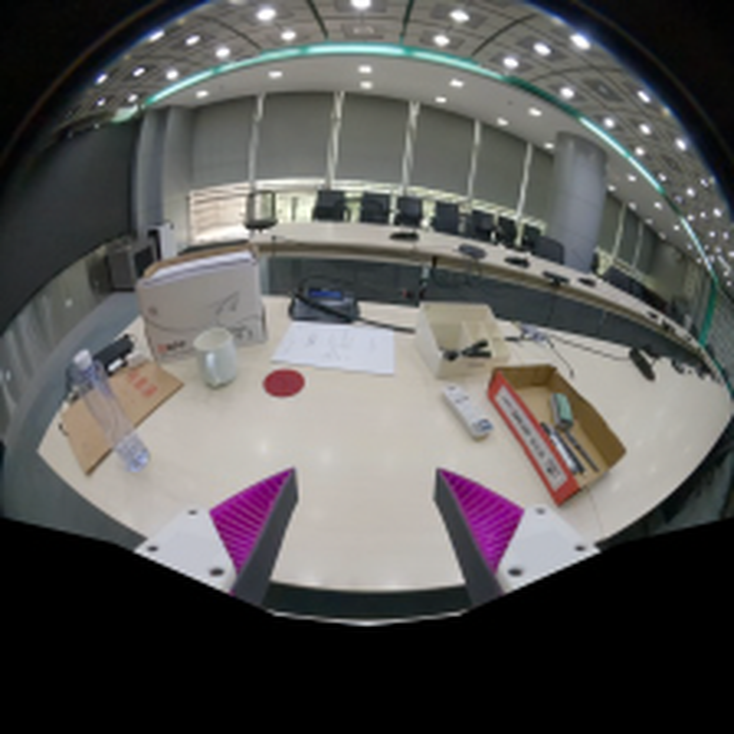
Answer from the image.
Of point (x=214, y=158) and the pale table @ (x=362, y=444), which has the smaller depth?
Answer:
The pale table @ (x=362, y=444).
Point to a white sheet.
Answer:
(x=339, y=345)
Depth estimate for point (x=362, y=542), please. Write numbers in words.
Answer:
Three hundred forty-six millimetres.
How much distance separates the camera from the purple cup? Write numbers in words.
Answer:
No purple cup in view.
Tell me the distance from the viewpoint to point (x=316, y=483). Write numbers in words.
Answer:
Four hundred twenty millimetres.
